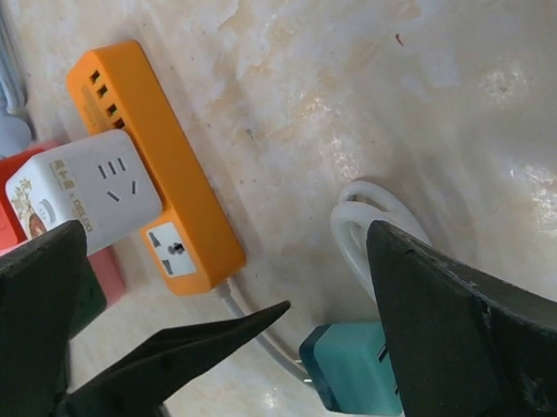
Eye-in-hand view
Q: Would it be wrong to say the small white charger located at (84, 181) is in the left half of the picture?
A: no
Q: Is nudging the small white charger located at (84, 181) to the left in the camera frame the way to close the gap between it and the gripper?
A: no
